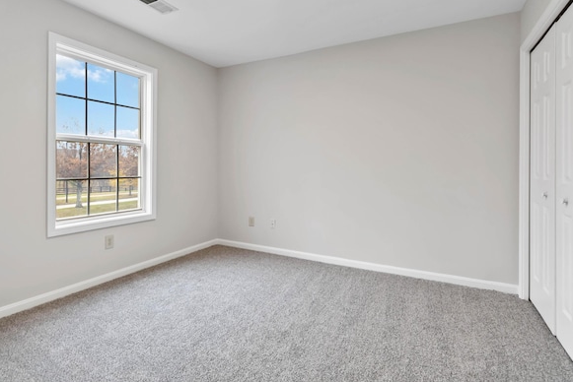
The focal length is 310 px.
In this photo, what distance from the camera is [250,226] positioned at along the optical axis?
159 inches

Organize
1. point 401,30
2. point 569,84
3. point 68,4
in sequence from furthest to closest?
point 401,30, point 68,4, point 569,84

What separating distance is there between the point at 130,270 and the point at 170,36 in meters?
2.44

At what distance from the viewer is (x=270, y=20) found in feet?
9.05

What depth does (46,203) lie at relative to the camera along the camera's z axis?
2.40 metres

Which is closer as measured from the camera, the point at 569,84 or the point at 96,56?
the point at 569,84

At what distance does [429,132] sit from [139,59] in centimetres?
299

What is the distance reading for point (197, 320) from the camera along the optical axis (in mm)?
2187

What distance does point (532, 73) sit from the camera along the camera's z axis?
95.9 inches

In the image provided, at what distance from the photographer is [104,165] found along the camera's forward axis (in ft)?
9.59

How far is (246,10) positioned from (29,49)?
170 cm

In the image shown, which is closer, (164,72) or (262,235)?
(164,72)

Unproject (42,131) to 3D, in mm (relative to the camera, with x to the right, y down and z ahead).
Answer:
(-1922, -470, 2354)

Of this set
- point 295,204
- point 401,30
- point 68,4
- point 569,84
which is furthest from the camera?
point 295,204

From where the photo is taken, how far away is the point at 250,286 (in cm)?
282

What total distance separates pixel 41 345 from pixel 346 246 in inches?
106

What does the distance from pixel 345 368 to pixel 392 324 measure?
2.08 feet

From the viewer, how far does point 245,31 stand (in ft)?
9.87

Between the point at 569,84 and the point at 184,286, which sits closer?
the point at 569,84

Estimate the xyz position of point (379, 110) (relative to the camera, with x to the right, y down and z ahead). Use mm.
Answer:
(953, -831, 3158)

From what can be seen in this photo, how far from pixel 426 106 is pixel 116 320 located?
3.18m

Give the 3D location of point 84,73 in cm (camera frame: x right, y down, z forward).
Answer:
(-184, -107, 272)

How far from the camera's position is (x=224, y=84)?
4.10 m
